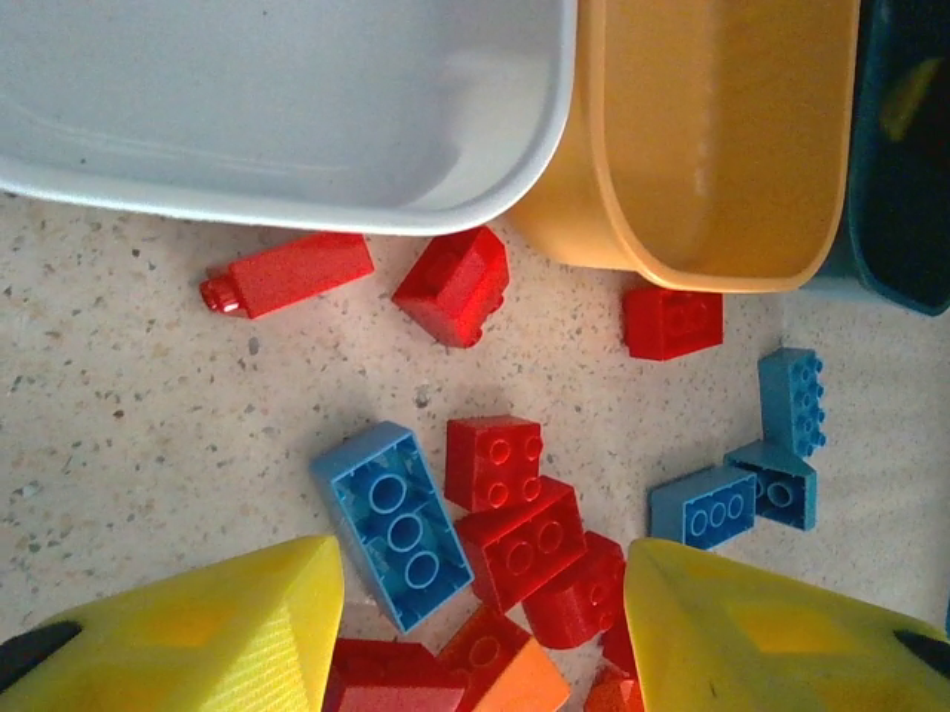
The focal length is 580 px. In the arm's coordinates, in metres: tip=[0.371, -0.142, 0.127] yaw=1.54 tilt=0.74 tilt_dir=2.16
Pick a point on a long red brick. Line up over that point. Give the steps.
Long red brick: at (285, 273)
Spot straight below the gripper: (272, 440)
Offset right in the image: about -0.005 m (as if seen from straight overhead; perspective puts the point's pixel right of the landing spot)
Offset up in the image: about 0.051 m
Image right, in the arm's axes = (cos(yaw), sin(yaw)) = (cos(1.54), sin(1.54)) = (0.031, 1.000)
Image up, in the arm's axes = (-sin(yaw), cos(yaw)) = (-1.000, 0.031)
Move = offset right * image right + offset up * image up = -0.005 * (0.031, 1.000) + 0.051 * (-1.000, 0.031) = (-0.051, -0.003) m
Goal = tip + move = (0.371, -0.142) + (-0.051, -0.003) = (0.320, -0.145) m
Distance to move = sqrt((-0.051)^2 + (-0.003)^2) = 0.051 m
Lined up before the move (within 0.02 m)? 0.051 >= 0.02, so no
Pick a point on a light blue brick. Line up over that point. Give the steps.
Light blue brick: at (394, 519)
Spot straight below the gripper: (272, 440)
Offset right in the image: about 0.032 m
Offset up in the image: about -0.026 m
Image right, in the arm's axes = (cos(yaw), sin(yaw)) = (cos(1.54), sin(1.54)) = (0.031, 1.000)
Image up, in the arm's axes = (-sin(yaw), cos(yaw)) = (-1.000, 0.031)
Move = offset right * image right + offset up * image up = 0.032 * (0.031, 1.000) + (-0.026) * (-1.000, 0.031) = (0.027, 0.031) m
Goal = tip + move = (0.371, -0.142) + (0.027, 0.031) = (0.398, -0.111) m
Distance to move = sqrt(0.027^2 + 0.031^2) = 0.041 m
Lined up before the move (within 0.02 m)? 0.041 >= 0.02, so no
